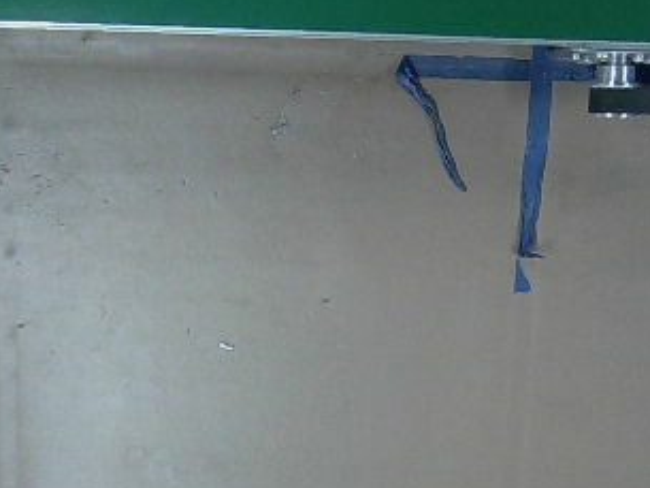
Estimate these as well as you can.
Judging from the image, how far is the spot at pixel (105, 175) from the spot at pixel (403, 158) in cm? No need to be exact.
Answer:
14 centimeters
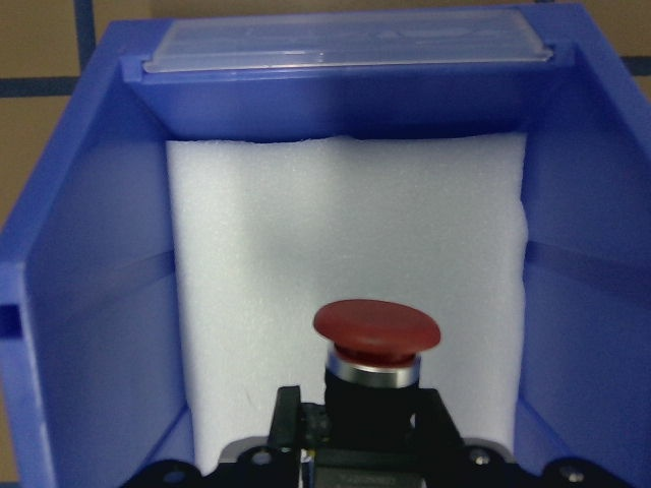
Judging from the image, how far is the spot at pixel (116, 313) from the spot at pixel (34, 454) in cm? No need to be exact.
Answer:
5 centimeters
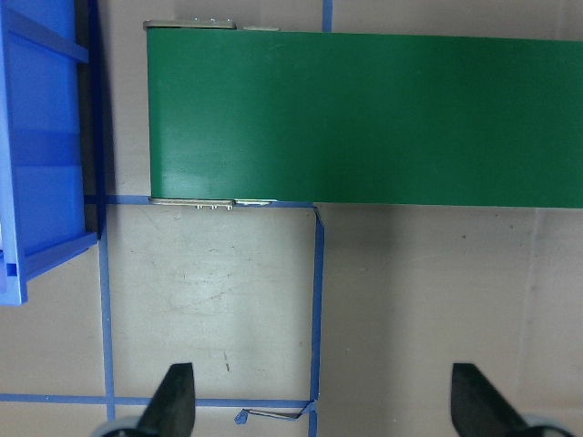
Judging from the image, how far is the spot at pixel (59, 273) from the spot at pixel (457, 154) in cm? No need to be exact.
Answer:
44 centimeters
